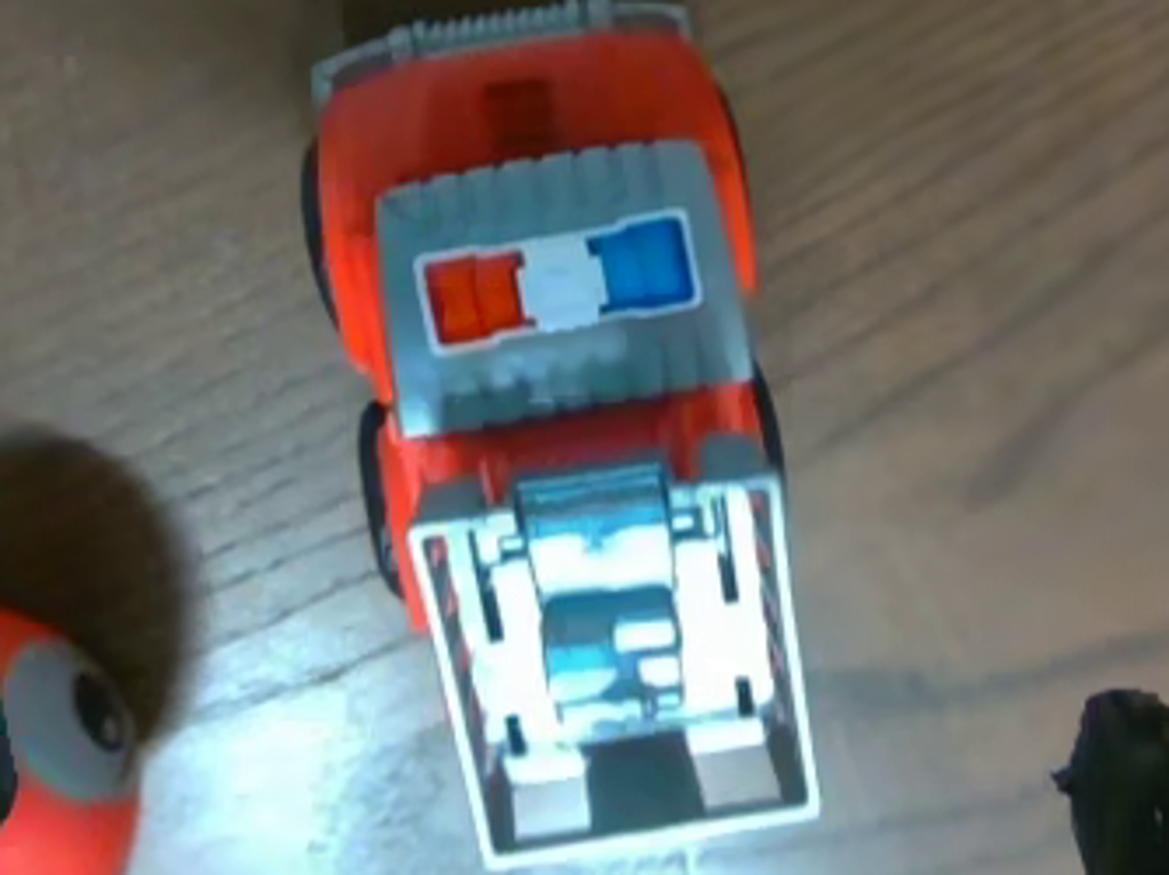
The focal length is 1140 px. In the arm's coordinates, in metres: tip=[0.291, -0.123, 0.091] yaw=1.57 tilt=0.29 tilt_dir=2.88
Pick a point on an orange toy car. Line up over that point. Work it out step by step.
Orange toy car: pixel (526, 194)
Where the gripper would land: (509, 644)
Offset right in the image ≈ 0.003 m
Offset up in the image ≈ 0.048 m
Image right, in the arm's axes = (cos(yaw), sin(yaw)) = (cos(1.57), sin(1.57)) = (0.001, 1.000)
Image up, in the arm's axes = (-sin(yaw), cos(yaw)) = (-1.000, 0.001)
Move = offset right × image right + offset up × image up = 0.003 × (0.001, 1.000) + 0.048 × (-1.000, 0.001) = (-0.048, 0.003) m
New position = tip + move = (0.291, -0.123) + (-0.048, 0.003) = (0.243, -0.120) m
Length of the move = √((-0.048)² + 0.003²) = 0.048 m
Lined up to begin with (within 0.02 m)? 0.048 ≥ 0.02, so no
